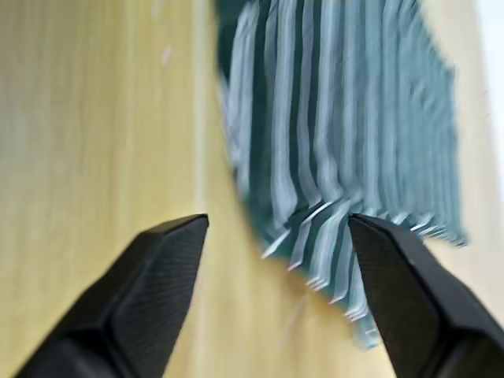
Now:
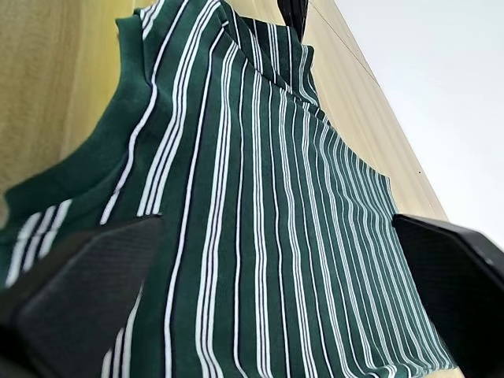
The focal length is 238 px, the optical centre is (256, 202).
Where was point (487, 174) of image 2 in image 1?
out of view
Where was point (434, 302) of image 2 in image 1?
on the gripper
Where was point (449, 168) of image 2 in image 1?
out of view
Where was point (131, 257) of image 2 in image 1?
on the gripper
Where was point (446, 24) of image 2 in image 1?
out of view
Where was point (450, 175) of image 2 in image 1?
out of view
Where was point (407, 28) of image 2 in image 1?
out of view
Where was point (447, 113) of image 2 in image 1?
out of view
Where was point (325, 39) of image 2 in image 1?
out of view
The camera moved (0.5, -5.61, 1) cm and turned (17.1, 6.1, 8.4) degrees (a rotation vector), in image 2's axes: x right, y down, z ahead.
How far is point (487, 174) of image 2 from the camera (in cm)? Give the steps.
In image 1: out of view, so can't triangulate
Depth by eye ≈ 56.1 cm
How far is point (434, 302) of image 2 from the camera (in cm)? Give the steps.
In image 1: it moves with the camera, so can't triangulate
Depth by eye ≈ 7.0 cm
